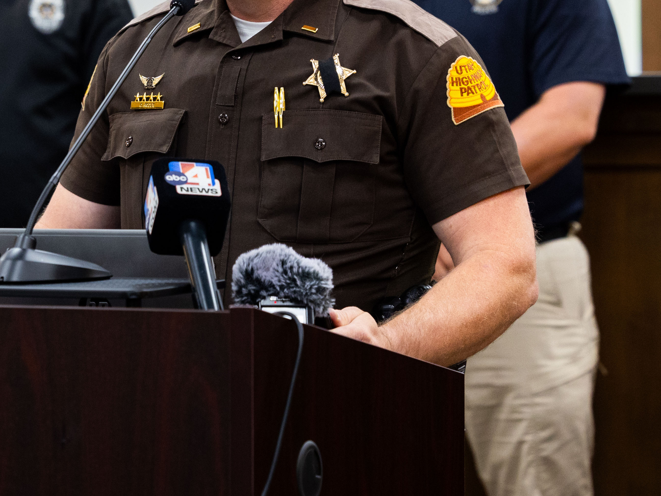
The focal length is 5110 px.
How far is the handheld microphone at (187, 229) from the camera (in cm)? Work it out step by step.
Opposite edges: (210, 160), (199, 308)
Physical size parallel to the image plane ≈ 19.1 cm
Apparent size = √((210 - 199)² + (308 - 160)²) = 148 px
Distance = focal length · physical size / apparent size = 5110 · 19.1 / 148 = 659.5 cm
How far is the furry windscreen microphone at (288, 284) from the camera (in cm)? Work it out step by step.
Opposite edges: (231, 270), (333, 287)
Physical size parallel to the image plane ≈ 14.0 cm
Apparent size = √((333 - 231)² + (287 - 270)²) = 103 px
Distance = focal length · physical size / apparent size = 5110 · 14.0 / 103 = 694.6 cm
